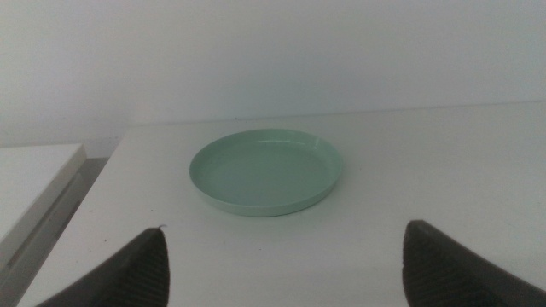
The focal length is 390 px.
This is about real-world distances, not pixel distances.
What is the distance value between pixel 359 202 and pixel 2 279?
1.206 ft

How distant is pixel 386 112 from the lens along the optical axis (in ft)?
2.085

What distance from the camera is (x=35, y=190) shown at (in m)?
0.472

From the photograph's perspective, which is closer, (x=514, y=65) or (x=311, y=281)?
(x=311, y=281)

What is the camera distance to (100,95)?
602mm

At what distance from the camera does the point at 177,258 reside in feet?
1.175

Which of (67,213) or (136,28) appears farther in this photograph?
(136,28)

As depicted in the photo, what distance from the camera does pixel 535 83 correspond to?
634 millimetres

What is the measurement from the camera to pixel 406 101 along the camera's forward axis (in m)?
0.636

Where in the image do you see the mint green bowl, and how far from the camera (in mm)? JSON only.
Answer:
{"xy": [266, 171], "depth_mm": 482}

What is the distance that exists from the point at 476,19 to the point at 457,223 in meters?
0.353

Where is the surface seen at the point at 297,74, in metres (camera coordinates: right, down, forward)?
(0.039, -0.123, 0.601)

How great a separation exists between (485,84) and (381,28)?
203mm

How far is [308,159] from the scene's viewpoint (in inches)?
19.77

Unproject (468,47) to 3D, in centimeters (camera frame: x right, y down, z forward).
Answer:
(30.2, -16.4, 59.8)

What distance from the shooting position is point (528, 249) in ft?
1.142

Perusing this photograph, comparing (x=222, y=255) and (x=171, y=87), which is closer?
(x=222, y=255)

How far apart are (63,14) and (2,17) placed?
86mm
